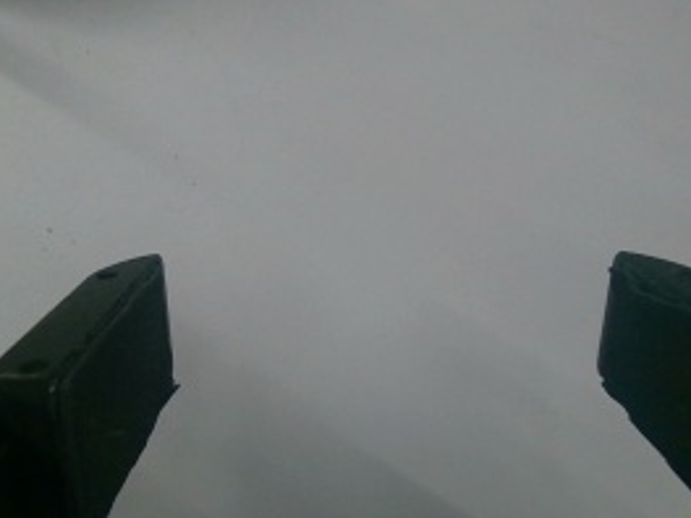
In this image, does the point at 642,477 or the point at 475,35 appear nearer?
the point at 642,477

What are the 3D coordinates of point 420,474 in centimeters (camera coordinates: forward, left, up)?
(13.0, -1.7, -4.9)

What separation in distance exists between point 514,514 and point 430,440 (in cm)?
2.4

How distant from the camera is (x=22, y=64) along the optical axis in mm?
177

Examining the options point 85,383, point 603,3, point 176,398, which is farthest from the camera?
point 603,3

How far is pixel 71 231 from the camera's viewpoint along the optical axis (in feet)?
0.475

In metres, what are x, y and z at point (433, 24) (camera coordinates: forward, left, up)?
(0.258, -0.040, 0.107)

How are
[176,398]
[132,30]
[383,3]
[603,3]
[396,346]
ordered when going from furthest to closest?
[603,3] → [383,3] → [132,30] → [396,346] → [176,398]

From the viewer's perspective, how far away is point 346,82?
0.214 m

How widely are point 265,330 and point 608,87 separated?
0.212 metres

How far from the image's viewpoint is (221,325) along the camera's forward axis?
139mm

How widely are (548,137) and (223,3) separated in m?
0.141

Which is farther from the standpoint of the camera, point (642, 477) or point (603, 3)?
point (603, 3)

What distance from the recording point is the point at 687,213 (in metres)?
0.220

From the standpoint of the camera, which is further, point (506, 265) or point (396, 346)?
point (506, 265)

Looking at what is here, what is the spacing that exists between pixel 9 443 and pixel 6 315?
7.6 centimetres

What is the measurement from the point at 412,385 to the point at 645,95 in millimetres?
209

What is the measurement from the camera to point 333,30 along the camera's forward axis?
0.234 meters

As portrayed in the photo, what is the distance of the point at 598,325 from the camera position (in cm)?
17.2

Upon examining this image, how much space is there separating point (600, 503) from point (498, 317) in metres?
0.052

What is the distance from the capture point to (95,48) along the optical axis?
19.0 centimetres

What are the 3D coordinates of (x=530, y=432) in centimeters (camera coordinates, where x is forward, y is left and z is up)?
(14.4, -4.6, -4.3)

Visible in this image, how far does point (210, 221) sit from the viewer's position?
0.518 feet
